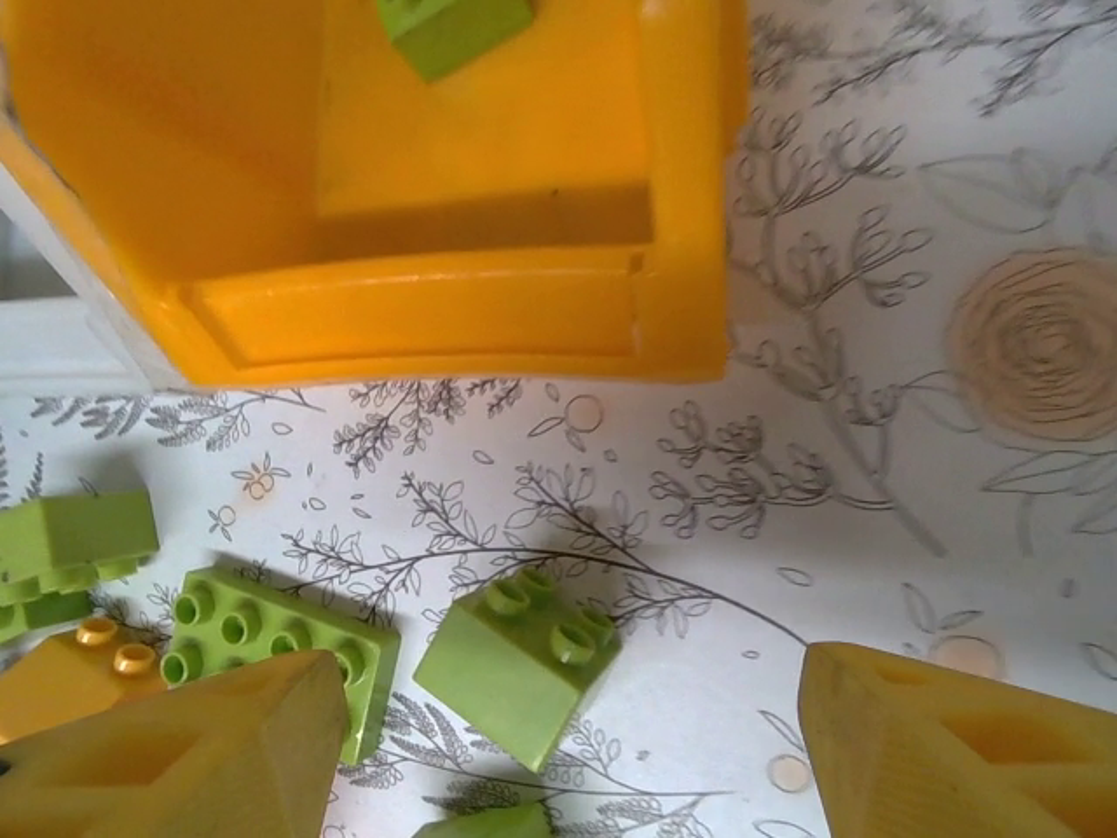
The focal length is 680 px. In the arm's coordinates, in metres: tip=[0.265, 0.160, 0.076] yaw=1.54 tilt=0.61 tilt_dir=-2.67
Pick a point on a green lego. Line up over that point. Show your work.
Green lego: pixel (513, 659)
Where the gripper would land: (660, 599)
Offset right in the picture ≈ -0.023 m
Offset up in the picture ≈ -0.007 m
Picture right, in the arm's axes = (cos(yaw), sin(yaw)) = (cos(1.54), sin(1.54)) = (0.031, 1.000)
Picture up, in the arm's axes = (-sin(yaw), cos(yaw)) = (-1.000, 0.031)
Move = offset right × picture right + offset up × picture up = -0.023 × (0.031, 1.000) + (-0.007) × (-1.000, 0.031) = (0.006, -0.023) m
New position = tip + move = (0.265, 0.160) + (0.006, -0.023) = (0.271, 0.137) m
Length of the move = √(0.006² + (-0.023)²) = 0.024 m
Lined up to begin with (within 0.02 m)? 0.024 ≥ 0.02, so no
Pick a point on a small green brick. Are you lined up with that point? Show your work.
Small green brick: pixel (53, 610)
Where the gripper would land: (660, 599)
Offset right in the picture ≈ -0.176 m
Offset up in the picture ≈ -0.008 m
Picture right, in the arm's axes = (cos(yaw), sin(yaw)) = (cos(1.54), sin(1.54)) = (0.031, 1.000)
Picture up, in the arm's axes = (-sin(yaw), cos(yaw)) = (-1.000, 0.031)
Move = offset right × picture right + offset up × picture up = -0.176 × (0.031, 1.000) + (-0.008) × (-1.000, 0.031) = (0.003, -0.176) m
New position = tip + move = (0.265, 0.160) + (0.003, -0.176) = (0.268, -0.016) m
Length of the move = √(0.003² + (-0.176)²) = 0.176 m
Lined up (within 0.02 m)? 0.176 ≥ 0.02, so no
